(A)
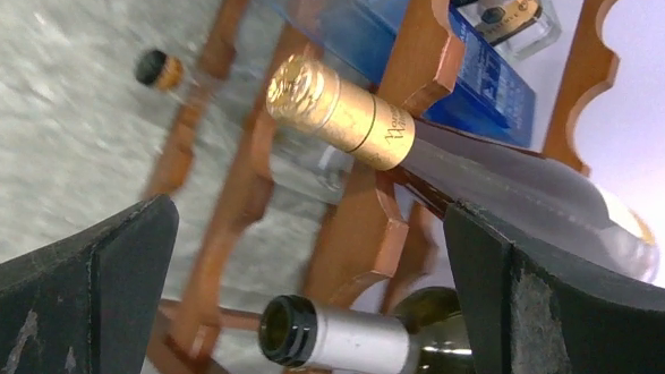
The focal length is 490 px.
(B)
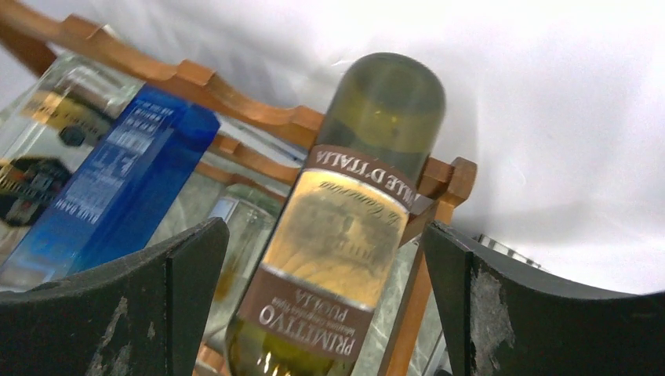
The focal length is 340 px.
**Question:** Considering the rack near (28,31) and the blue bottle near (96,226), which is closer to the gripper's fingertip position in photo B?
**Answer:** The blue bottle

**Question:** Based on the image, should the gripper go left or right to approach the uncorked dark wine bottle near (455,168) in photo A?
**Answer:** Right

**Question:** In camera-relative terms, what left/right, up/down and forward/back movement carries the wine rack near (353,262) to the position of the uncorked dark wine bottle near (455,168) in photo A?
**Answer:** Right: 5.0 cm / up: 4.5 cm / forward: 0.7 cm

